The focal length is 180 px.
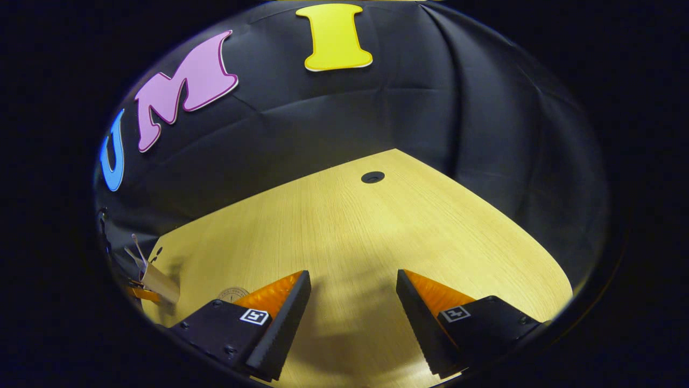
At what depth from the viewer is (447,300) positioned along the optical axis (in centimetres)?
8.0

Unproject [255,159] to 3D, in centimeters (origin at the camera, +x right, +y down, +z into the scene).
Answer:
(-23.2, -11.5, 38.9)

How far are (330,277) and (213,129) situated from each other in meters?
0.426

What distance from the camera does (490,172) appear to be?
0.357 m

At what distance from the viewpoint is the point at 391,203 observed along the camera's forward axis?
0.951 feet

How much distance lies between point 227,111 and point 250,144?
115 mm

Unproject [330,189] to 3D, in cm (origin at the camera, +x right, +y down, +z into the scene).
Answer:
(-3.4, -2.3, 37.9)

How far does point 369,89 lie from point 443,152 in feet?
0.990

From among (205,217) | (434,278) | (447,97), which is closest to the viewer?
(434,278)

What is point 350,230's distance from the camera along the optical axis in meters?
0.259

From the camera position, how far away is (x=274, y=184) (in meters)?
0.461

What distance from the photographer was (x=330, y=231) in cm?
26.7

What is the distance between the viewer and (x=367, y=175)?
38.9 centimetres

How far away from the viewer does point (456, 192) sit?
0.265 meters

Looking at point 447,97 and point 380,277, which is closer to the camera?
point 380,277

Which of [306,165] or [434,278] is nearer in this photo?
[434,278]

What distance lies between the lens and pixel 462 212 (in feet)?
0.734

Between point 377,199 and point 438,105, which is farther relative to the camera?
point 438,105

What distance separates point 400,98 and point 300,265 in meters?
0.492

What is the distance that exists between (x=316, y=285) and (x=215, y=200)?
1.487 ft

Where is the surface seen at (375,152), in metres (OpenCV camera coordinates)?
(0.086, -0.155, 0.485)

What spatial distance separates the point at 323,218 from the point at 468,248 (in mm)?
234

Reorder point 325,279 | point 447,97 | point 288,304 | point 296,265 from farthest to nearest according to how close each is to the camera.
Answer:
point 447,97, point 296,265, point 325,279, point 288,304
